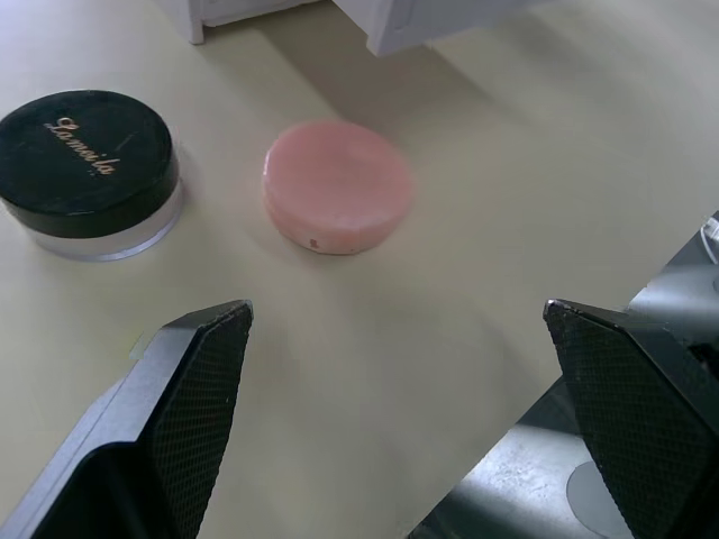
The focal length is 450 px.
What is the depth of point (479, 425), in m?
0.138
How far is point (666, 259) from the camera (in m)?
0.188
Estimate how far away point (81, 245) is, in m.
0.136
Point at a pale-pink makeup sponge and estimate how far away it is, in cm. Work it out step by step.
Pixel: (338, 188)
Endpoints: (263, 188), (412, 188)
Size in pixels = 412 - 263 = 149 px
Actual size ≈ 5.5 cm
Depth = focal length × actual size / size in pixels = 450 × 5.5 / 149 = 16.6 cm
